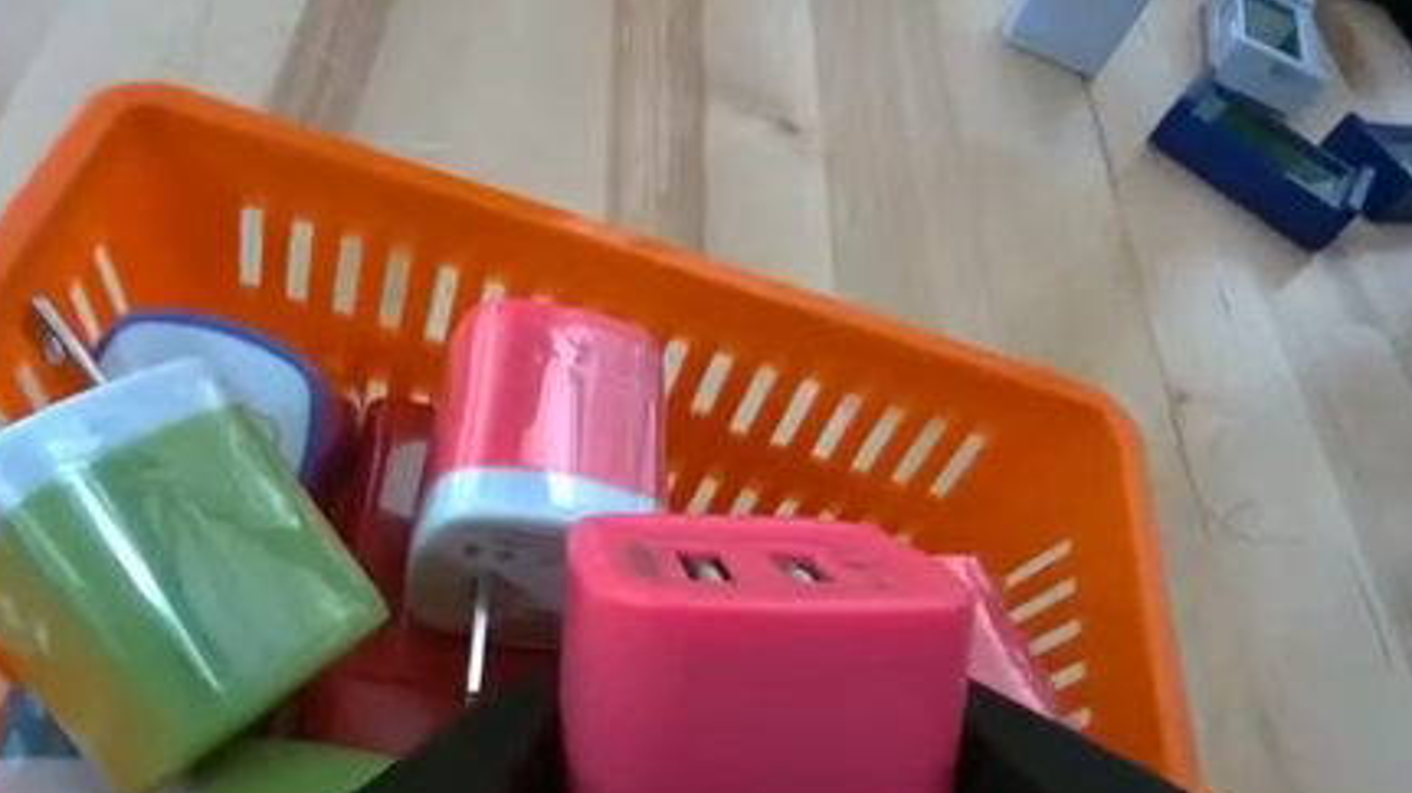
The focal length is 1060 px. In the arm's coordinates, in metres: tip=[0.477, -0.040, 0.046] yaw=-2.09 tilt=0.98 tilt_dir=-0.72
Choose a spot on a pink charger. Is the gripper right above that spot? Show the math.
Pink charger: at (758, 755)
Going straight down, the gripper lands at: (742, 706)
Error right in the image ≈ -0.009 m
Error up in the image ≈ -0.015 m
Image right, in the arm's axes = (cos(yaw), sin(yaw)) = (cos(-2.09), sin(-2.09)) = (-0.496, -0.868)
Image up, in the arm's axes = (-sin(yaw), cos(yaw)) = (0.868, -0.496)
Move = error right × image right + error up × image up = -0.009 × (-0.496, -0.868) + (-0.015) × (0.868, -0.496) = (-0.009, 0.015) m
Target = tip + move = (0.477, -0.040) + (-0.009, 0.015) = (0.468, -0.025) m
Distance to move = √((-0.009)² + 0.015²) = 0.017 m
Lined up (within 0.02 m)? 0.017 < 0.02, so yes
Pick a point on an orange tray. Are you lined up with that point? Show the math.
Orange tray: at (1030, 480)
Going straight down, the gripper lands at: (742, 706)
Error right in the image ≈ 0.056 m
Error up in the image ≈ 0.053 m
Image right, in the arm's axes = (cos(yaw), sin(yaw)) = (cos(-2.09), sin(-2.09)) = (-0.496, -0.868)
Image up, in the arm's axes = (-sin(yaw), cos(yaw)) = (0.868, -0.496)
Move = error right × image right + error up × image up = 0.056 × (-0.496, -0.868) + 0.053 × (0.868, -0.496) = (0.018, -0.075) m
Target = tip + move = (0.477, -0.040) + (0.018, -0.075) = (0.495, -0.115) m
Distance to move = √(0.018² + (-0.075)²) = 0.077 m
Lined up (within 0.02 m)? 0.077 ≥ 0.02, so no
